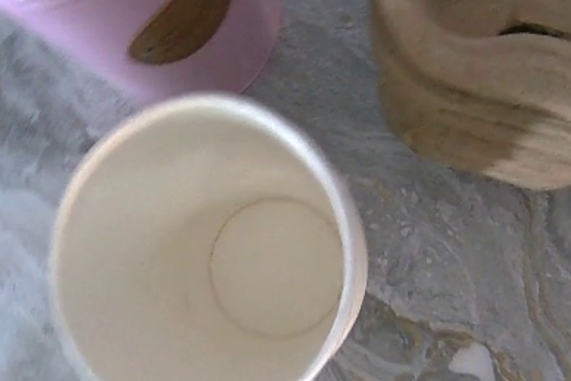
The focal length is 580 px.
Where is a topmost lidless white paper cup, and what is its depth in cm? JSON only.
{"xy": [209, 256], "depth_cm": 25.8}
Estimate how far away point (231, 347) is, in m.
0.23
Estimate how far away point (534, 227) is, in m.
0.27
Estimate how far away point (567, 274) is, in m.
0.27
